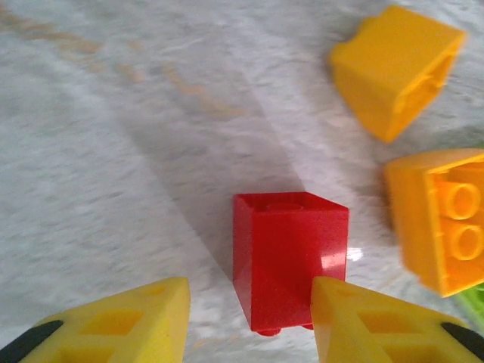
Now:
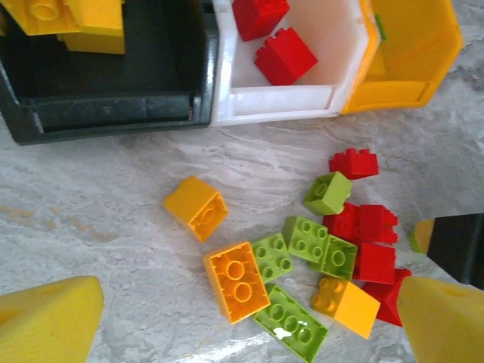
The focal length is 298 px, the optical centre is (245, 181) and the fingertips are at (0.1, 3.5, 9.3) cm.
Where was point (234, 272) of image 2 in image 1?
[457, 205]
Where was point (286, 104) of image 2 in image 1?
out of view
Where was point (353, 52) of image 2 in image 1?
out of view
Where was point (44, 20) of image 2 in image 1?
out of view
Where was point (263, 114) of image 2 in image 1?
out of view
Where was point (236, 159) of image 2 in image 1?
out of view
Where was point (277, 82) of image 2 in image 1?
out of view
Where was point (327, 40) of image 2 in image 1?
out of view
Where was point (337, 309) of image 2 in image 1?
out of view
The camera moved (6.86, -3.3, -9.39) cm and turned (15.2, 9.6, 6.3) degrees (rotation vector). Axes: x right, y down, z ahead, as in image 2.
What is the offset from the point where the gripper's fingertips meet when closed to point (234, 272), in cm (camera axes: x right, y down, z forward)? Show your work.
Match in image 1: (457, 205)
Lens distortion: small
Without the rotation = (457, 205) rotated by (-15.2, -9.6, -6.3) degrees = (402, 261)
Disparity in x = 402 − 234 = 168 px
Pixels from centre = 402 − 245 = 157 px
Depth = (focal length × move right − pixels from centre × move ahead) / disparity = (298 × 6.86 − 157 × (-9.39)) / 168 = (2044.28 − (-1474.23)) / 168 = 3518.51 / 168 = 20.9 cm
Right of the camera = (x − centre x) × depth / focal length = (234 − 245) × 20.9 / 298 = -0.8 cm
Down from the camera = (y − centre y) × depth / focal length = (272 − 181) × 20.9 / 298 = 6.4 cm
From the fingertips = (right, down, depth) − fingertips = (-0.8, 6.4, 20.9) − (0.1, 3.5, 9.3) = (-0.9, 2.9, 11.6) cm
Would closing now pinch that exact spot? no
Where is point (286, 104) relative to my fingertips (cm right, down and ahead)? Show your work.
Match in image 1: out of view, so can't triangulate
Estimated depth ≈ 23.5 cm
Right of the camera = (x − centre x) × depth / focal length = (286 − 245) × 23.5 / 298 = 3.2 cm
Down from the camera = (y − centre y) × depth / focal length = (104 − 181) × 23.5 / 298 = -6.1 cm
From the fingertips = (right, down, depth) − fingertips = (3.2, -6.1, 23.5) − (0.1, 3.5, 9.3) = (3.1, -9.6, 14.2) cm
Would closing now pinch that exact spot? no
